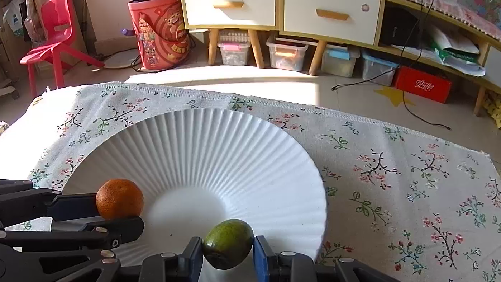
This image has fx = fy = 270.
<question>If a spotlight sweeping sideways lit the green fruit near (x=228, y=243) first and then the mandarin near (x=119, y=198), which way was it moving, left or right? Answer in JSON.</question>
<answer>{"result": "left"}</answer>
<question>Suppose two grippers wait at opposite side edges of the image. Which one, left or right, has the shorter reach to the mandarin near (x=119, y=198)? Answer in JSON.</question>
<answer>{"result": "left"}</answer>
